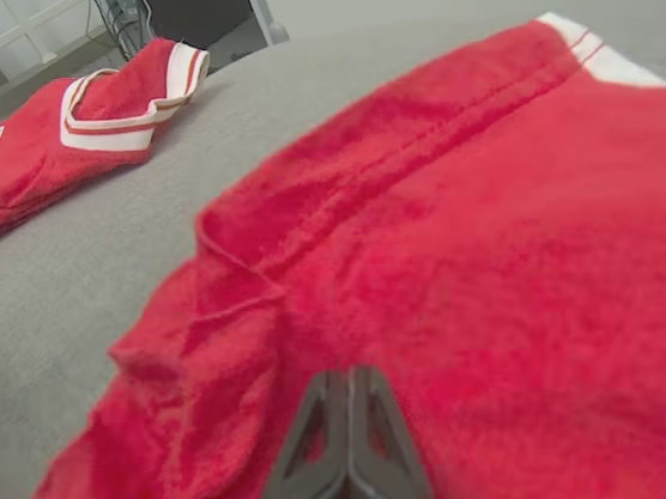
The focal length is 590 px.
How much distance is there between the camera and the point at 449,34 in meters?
0.354

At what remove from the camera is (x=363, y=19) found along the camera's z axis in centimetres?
92.5

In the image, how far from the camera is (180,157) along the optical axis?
1.134 feet

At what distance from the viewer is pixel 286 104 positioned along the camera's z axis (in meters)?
0.349

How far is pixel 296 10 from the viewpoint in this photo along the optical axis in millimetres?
1018

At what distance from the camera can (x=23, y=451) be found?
188mm

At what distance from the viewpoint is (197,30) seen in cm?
217.8

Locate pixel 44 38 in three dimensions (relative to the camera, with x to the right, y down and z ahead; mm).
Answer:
(-1116, -809, 2391)

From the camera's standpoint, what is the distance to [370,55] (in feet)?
1.222

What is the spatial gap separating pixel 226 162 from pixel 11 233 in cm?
15.9

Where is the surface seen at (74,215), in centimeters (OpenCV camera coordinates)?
(-14.7, -1.9, 34.1)

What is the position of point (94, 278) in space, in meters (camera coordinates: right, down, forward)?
(-0.106, 0.013, 0.262)

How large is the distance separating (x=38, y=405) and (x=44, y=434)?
18mm

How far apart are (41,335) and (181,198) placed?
0.092 meters

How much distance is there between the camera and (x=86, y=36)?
248.8 cm
